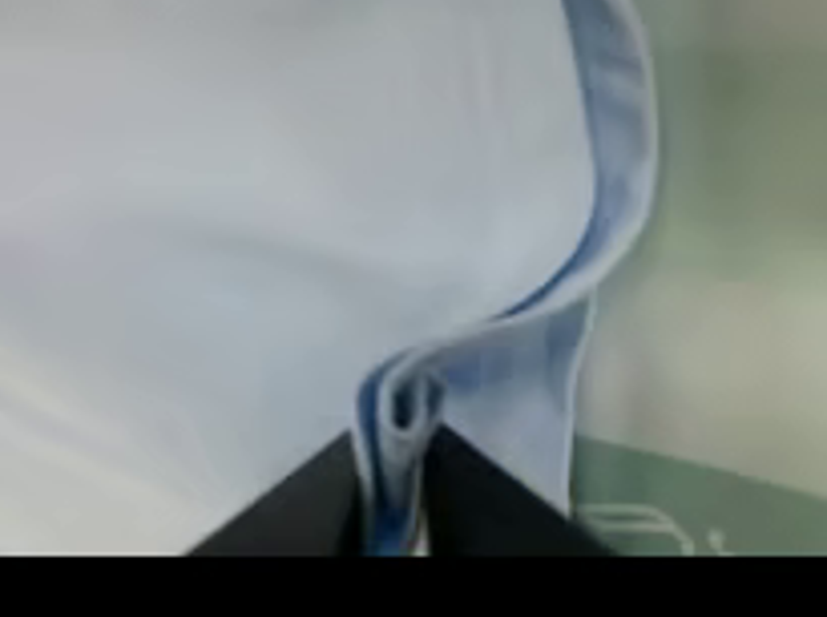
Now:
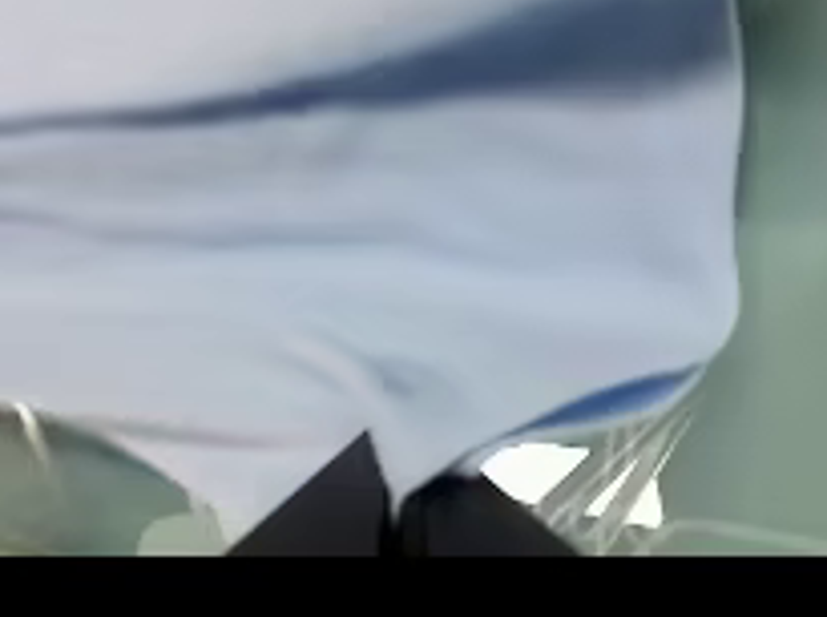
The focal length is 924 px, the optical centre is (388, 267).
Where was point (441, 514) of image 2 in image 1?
on the gripper
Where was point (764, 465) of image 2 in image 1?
out of view
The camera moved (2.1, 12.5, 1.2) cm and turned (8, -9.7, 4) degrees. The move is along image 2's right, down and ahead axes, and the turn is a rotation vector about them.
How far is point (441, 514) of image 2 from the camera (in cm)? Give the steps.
Same point in image 1: it moves with the camera, so can't triangulate
Depth by eye ≈ 14.6 cm
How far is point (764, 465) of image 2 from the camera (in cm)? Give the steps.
Same point in image 1: out of view, so can't triangulate
Depth by eye ≈ 21.6 cm
